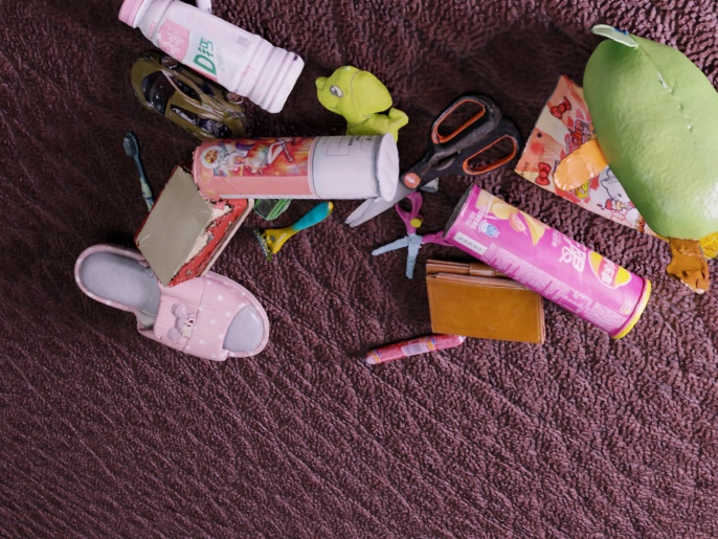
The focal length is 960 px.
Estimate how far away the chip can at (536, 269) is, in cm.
101.4
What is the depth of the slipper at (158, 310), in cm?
125.7
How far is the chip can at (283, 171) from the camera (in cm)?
103.5
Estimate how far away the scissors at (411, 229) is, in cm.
109.7
